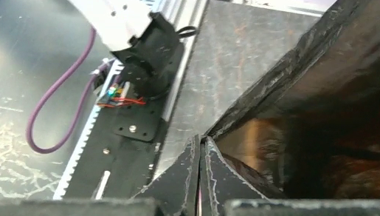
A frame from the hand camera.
Next, the distance between the surface at (62, 113) and the surface at (290, 14). I need it in cm. A rough figure will do. Write numbers in words.
forty-six centimetres

From where the camera stands, is the surface at (205, 155) or the surface at (62, 113) closer?
the surface at (205, 155)

How far does the surface at (148, 85) lie from the point of view of this shot, in cm? A rough figure will do. Write numbers in words.
forty-nine centimetres

The surface at (290, 14) — depth, in cm? A rough figure will do. Write numbers in words.
sixty-one centimetres

What's the distance from my viewpoint to the surface at (64, 164), in cm? A rough figure will do. Write numbers in words.
forty-nine centimetres

Is the surface at (131, 9) nearer to the point the photo was taken from than the surface at (53, 181)? Yes or no?
yes

Measure the surface at (131, 9) to the surface at (64, 164), straight line. I need it in cm. A rough figure will do. Write numbers in words.
twenty-six centimetres

